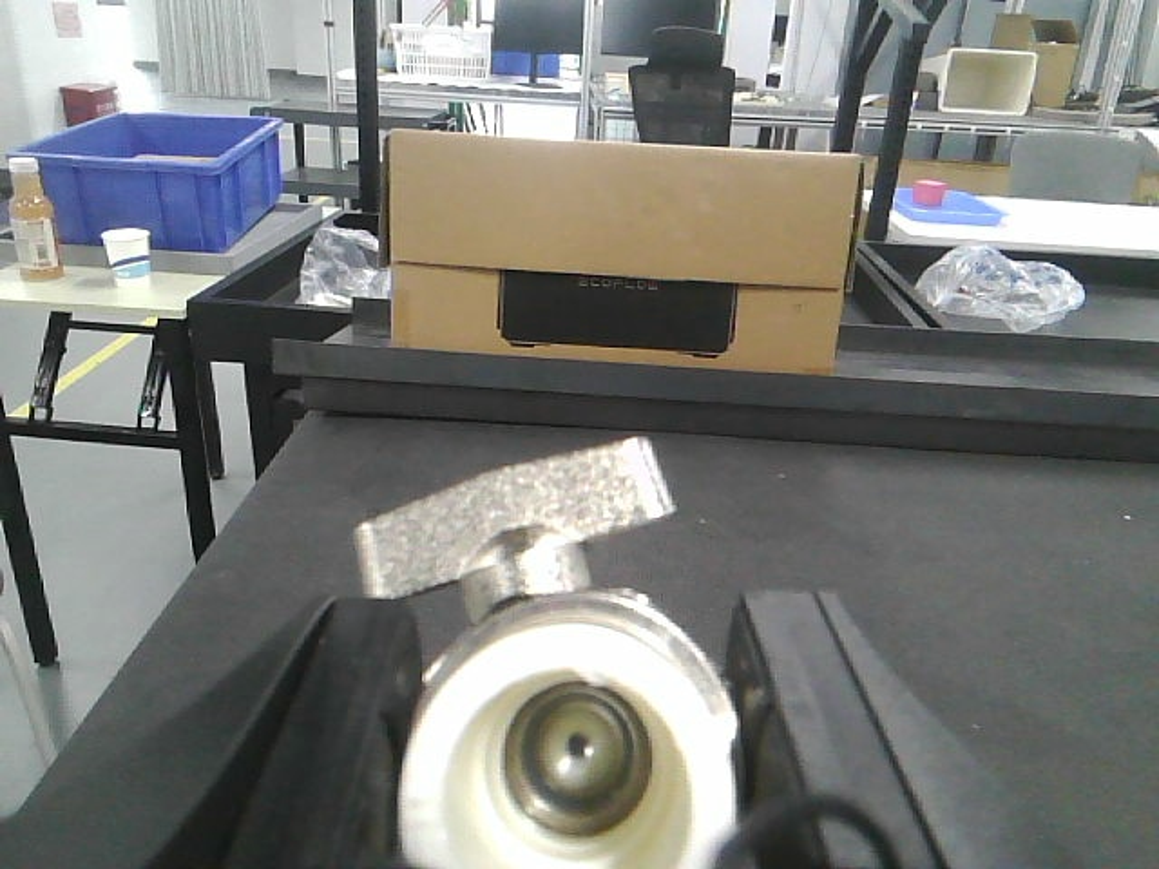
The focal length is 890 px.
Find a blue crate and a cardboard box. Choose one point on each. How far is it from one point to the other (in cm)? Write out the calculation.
Blue crate: at (154, 172), depth ≈ 140.2 cm
Cardboard box: at (616, 245), depth ≈ 87.9 cm
Difference across the image ≈ 70.4 cm
Depth difference = 140.2 − 87.9 = 52.3 cm
Distance = √(difference across the image² + depth difference²) = √(70.4² + 52.3²) = 87.7 cm
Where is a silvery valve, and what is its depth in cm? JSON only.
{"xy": [571, 726], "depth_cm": 10.0}
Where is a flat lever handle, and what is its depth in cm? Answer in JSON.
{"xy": [517, 516], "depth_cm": 15.5}
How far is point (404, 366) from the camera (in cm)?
91.0
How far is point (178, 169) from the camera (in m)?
1.403
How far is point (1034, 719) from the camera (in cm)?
58.6
